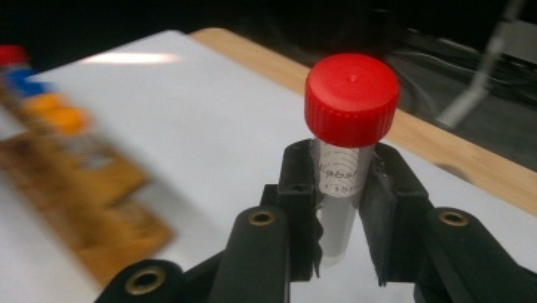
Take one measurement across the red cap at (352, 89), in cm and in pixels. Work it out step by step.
Physical size ≈ 1.9 cm
Opposite edges: (352, 54), (352, 146)
Size in the image = 146 − 54 = 92 px
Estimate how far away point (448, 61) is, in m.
1.886
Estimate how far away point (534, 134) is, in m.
1.429
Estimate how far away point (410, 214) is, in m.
0.073
